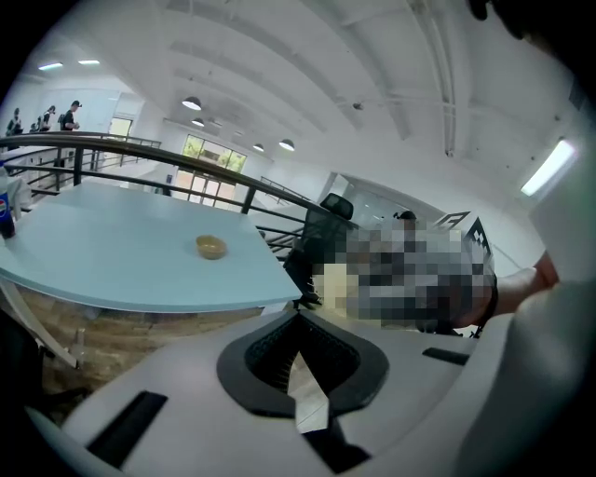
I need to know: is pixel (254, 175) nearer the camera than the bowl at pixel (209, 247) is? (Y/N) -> N.
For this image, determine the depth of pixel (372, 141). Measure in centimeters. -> 325.8cm.
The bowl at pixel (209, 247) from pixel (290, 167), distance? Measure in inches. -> 252.5in.
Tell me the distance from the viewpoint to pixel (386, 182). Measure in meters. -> 3.093m.
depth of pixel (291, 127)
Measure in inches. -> 181.0in.
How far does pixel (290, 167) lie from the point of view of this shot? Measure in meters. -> 5.975m.
